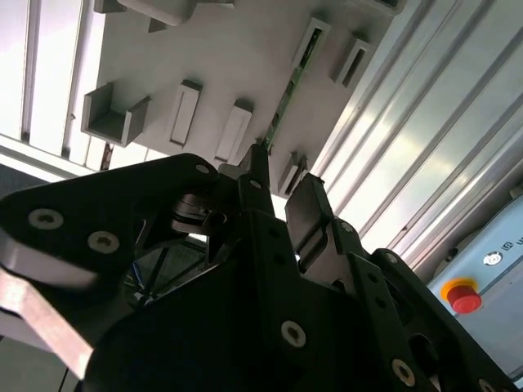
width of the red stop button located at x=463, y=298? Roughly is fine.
3 centimeters.
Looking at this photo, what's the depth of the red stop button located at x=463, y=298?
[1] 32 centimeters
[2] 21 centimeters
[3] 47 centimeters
[1] 32 centimeters
